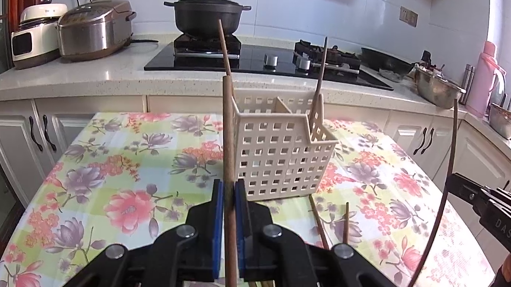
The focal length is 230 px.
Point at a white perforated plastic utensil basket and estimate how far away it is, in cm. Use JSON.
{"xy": [282, 160], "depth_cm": 29.5}
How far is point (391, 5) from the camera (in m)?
0.94
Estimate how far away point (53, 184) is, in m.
0.31
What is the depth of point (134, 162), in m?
0.39
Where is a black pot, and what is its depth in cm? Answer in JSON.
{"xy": [196, 15], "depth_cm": 64.0}
